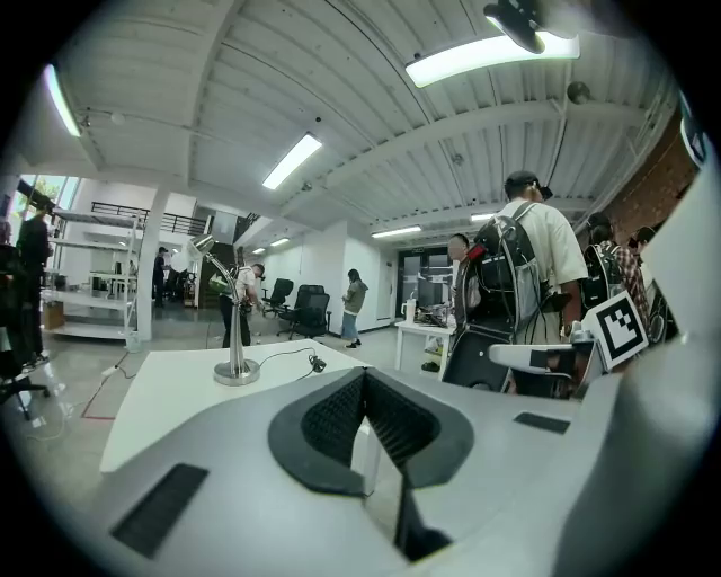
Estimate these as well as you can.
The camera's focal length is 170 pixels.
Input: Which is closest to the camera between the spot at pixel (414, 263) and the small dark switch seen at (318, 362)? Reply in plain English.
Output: Looks like the small dark switch seen at (318, 362).
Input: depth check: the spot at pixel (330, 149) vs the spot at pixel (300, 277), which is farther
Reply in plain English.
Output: I think the spot at pixel (300, 277).
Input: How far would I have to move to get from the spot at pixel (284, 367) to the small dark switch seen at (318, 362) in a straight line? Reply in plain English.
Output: About 0.13 meters apart.
